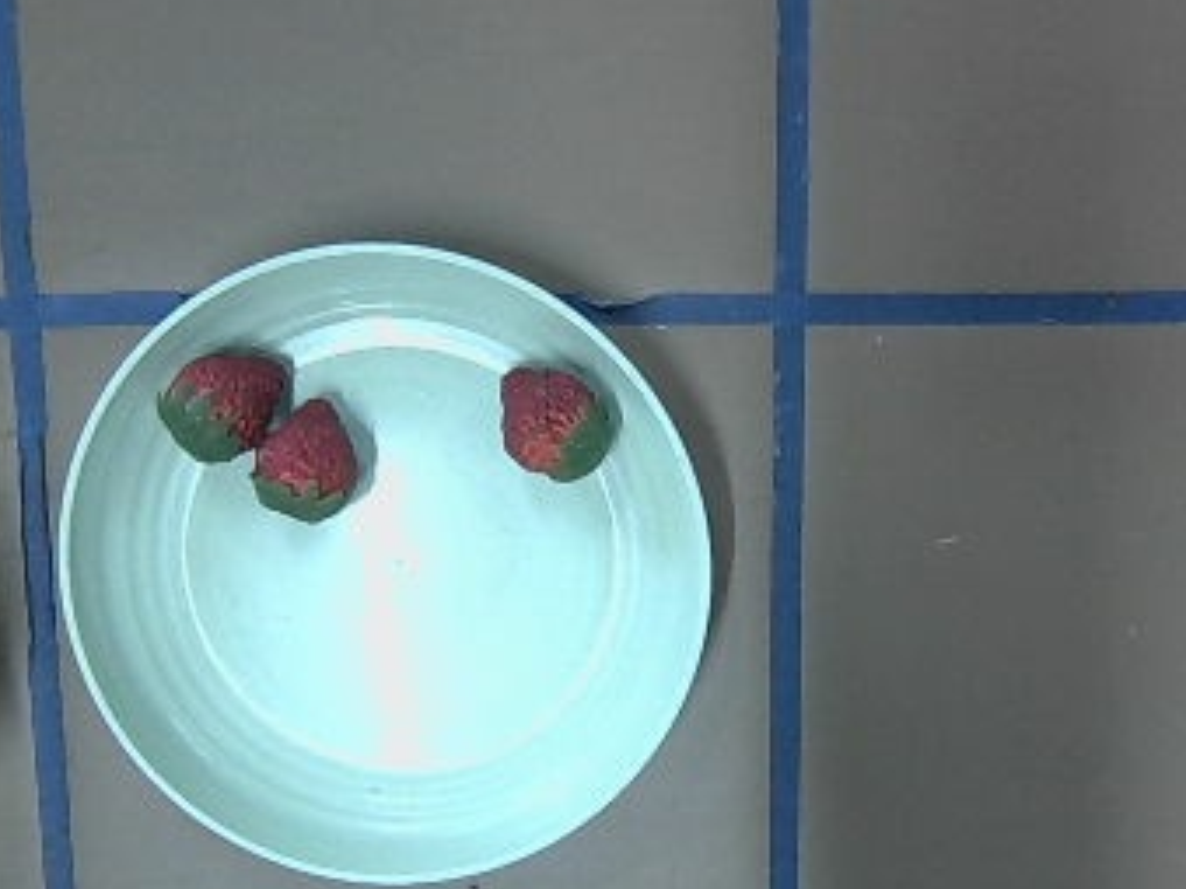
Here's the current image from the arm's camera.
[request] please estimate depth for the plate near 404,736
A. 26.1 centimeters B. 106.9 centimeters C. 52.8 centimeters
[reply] C
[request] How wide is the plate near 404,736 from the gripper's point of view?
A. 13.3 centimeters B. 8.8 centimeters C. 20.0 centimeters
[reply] C
